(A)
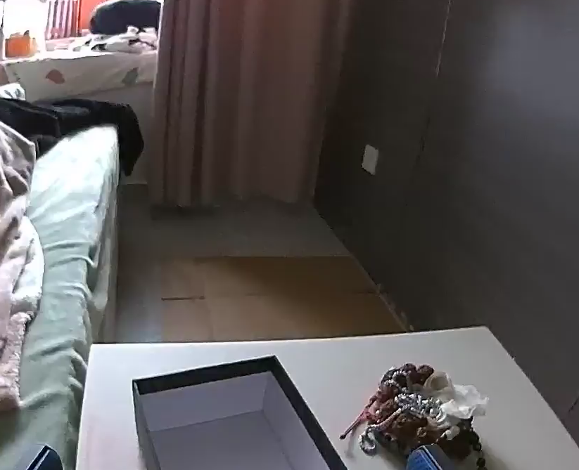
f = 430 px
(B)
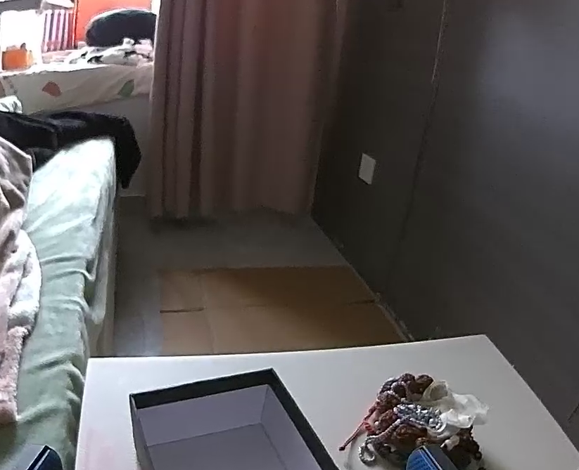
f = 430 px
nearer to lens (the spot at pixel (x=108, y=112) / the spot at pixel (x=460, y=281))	spot at pixel (x=460, y=281)
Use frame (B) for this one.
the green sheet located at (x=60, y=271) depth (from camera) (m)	0.50
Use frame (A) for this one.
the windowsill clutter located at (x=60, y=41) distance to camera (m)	1.86
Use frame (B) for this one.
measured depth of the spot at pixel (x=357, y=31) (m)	1.49
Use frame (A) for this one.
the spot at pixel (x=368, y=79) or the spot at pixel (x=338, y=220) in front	spot at pixel (x=368, y=79)
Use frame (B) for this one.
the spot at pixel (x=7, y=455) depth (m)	0.24
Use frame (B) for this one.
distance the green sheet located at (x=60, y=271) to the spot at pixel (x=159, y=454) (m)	0.33
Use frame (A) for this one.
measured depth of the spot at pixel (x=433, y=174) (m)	1.14
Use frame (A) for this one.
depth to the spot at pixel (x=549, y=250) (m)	0.76
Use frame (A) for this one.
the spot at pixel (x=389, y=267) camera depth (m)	1.34
